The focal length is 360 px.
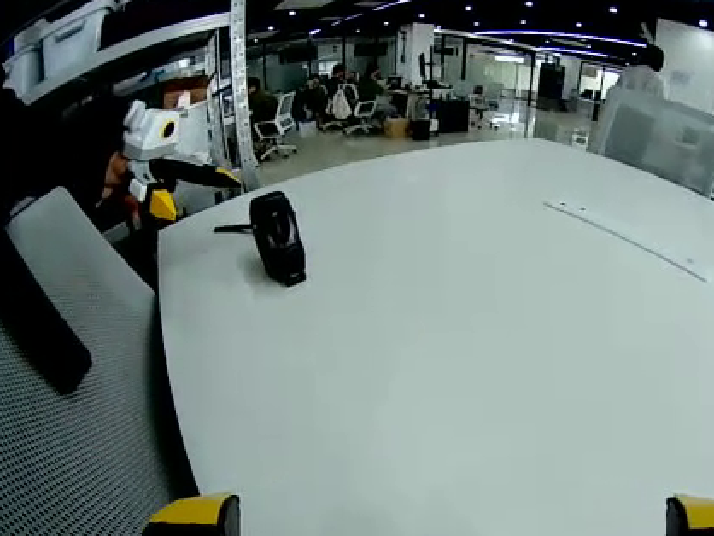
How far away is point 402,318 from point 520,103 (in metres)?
6.20

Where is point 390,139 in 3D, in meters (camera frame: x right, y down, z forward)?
(0.369, -1.729, 4.632)

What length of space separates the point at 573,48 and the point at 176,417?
7369 millimetres

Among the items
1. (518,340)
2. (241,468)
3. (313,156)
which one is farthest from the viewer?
(313,156)

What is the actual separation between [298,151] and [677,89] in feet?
16.05

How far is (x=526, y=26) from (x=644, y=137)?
6333mm

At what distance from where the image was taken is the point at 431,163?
80.7 centimetres

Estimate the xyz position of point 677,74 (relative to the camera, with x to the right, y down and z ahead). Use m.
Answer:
(3.650, -2.767, 2.724)

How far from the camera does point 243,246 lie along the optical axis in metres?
0.51

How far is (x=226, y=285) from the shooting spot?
0.42 meters

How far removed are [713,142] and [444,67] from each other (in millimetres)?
5883

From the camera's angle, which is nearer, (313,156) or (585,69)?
(313,156)

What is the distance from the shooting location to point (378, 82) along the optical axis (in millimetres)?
4954

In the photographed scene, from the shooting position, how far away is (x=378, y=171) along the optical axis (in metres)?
0.77

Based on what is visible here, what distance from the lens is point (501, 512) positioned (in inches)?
6.18

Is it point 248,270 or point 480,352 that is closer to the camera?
point 480,352

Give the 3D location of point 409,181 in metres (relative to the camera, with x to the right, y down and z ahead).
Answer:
(0.094, -0.167, 0.681)

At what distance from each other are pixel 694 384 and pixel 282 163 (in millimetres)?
4240

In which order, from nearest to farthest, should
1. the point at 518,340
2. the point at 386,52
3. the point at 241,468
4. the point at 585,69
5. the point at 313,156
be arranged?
the point at 241,468 < the point at 518,340 < the point at 313,156 < the point at 585,69 < the point at 386,52

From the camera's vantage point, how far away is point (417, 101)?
4.66 meters

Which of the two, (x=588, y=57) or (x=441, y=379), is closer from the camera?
(x=441, y=379)

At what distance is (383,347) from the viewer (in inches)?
11.54

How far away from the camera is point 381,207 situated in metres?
0.57
